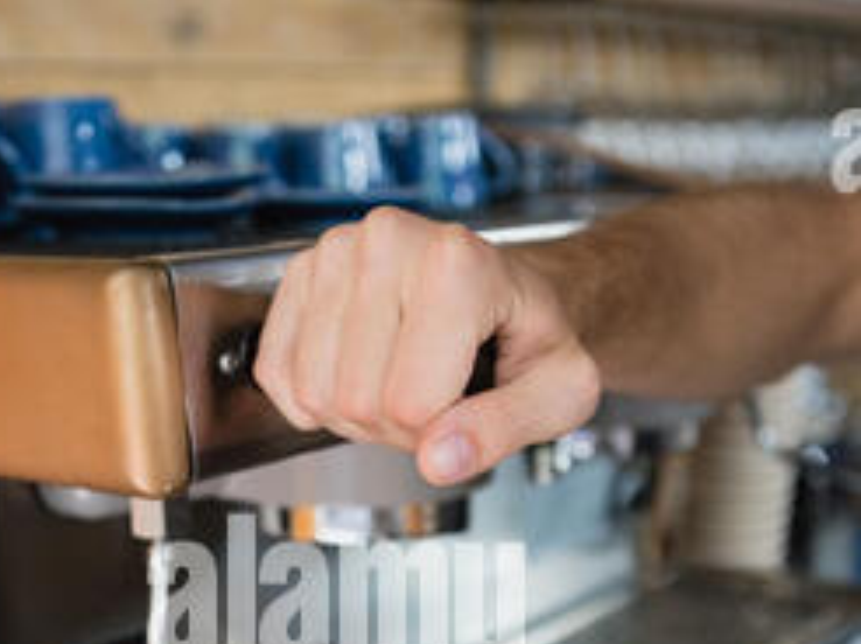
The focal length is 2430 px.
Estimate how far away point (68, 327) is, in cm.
88.2
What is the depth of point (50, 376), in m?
0.894
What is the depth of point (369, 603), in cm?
130.0
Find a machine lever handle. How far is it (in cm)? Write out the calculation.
Pixel: (250, 337)
Opposite edges: (215, 351), (495, 369)
Span in pixels = sqrt((495 - 215)^2 + (369 - 351)^2) = 281 px
Physical span ≈ 10.5 cm
Distance from the camera = focal length * physical span / span in pixels = 2430 * 10.5 / 281 = 90.8 cm
